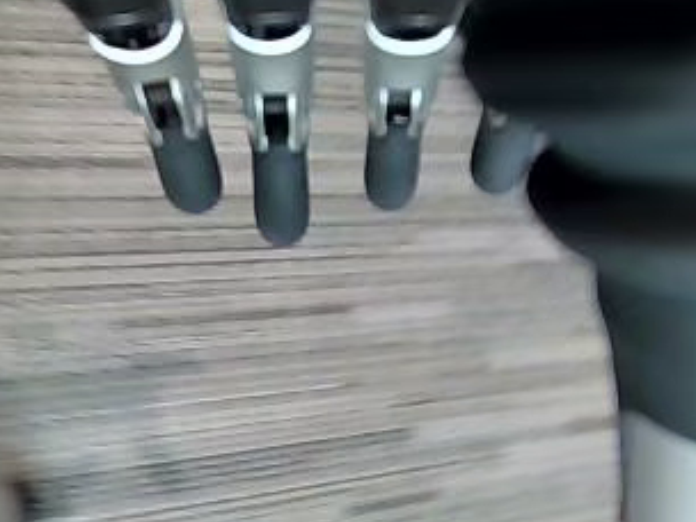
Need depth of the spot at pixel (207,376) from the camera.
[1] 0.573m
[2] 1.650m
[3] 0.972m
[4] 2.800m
[1]
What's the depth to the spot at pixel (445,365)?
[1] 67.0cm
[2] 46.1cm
[1]
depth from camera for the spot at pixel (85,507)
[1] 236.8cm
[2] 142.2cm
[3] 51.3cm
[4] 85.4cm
[3]
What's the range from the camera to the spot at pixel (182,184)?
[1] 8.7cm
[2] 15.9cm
[2]
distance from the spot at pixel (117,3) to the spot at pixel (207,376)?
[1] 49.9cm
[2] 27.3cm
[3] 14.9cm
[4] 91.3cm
[1]
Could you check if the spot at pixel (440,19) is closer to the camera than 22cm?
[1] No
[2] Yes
[2]
